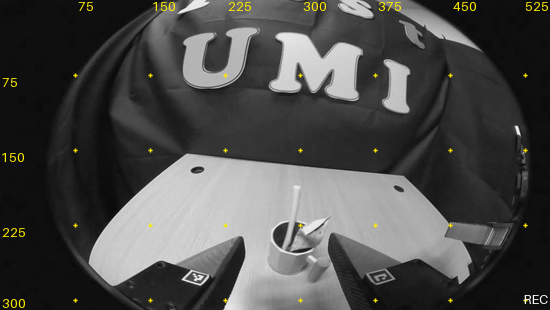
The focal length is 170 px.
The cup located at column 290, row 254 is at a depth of 19 cm.
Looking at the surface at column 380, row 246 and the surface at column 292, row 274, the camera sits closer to the surface at column 292, row 274.
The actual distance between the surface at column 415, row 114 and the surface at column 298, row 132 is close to 59 cm.
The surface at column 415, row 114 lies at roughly 53 cm from the camera.
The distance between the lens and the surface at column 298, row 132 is 62 cm.
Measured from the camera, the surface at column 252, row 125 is 61 cm away.
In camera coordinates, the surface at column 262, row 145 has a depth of 64 cm.
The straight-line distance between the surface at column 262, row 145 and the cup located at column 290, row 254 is 50 cm.
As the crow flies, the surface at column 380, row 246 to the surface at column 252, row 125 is 61 cm.
